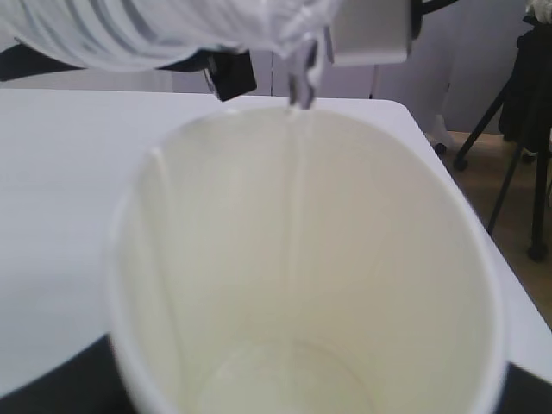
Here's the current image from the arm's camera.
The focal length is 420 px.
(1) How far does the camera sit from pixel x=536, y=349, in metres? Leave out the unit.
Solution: 0.257
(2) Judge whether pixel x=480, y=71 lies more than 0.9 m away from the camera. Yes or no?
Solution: Yes
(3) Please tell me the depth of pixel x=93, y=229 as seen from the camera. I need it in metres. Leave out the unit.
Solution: 0.337
